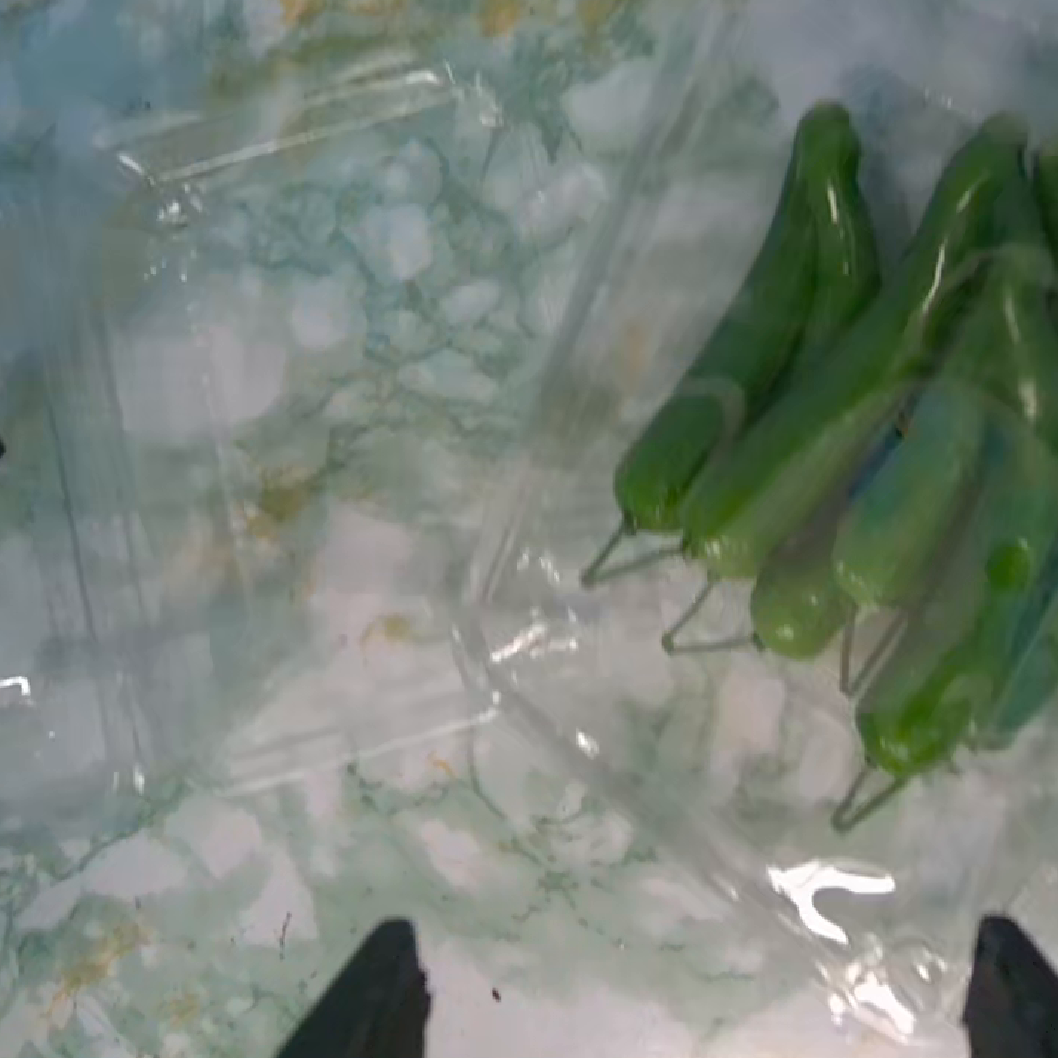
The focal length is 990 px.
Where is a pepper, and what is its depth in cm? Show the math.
Position in the image: (765, 486)
Edges: (703, 563), (1022, 167)
Apparent span = sqrt((1022 - 703)^2 + (563 - 167)^2) = 509 px
Real span: about 10.1 cm
Depth = focal length * real span / apparent span = 990 * 10.1 / 509 = 19.6 cm
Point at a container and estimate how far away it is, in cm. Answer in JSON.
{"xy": [864, 17], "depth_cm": 23.5}
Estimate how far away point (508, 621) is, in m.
0.276
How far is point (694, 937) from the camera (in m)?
0.254
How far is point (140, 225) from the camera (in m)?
0.338
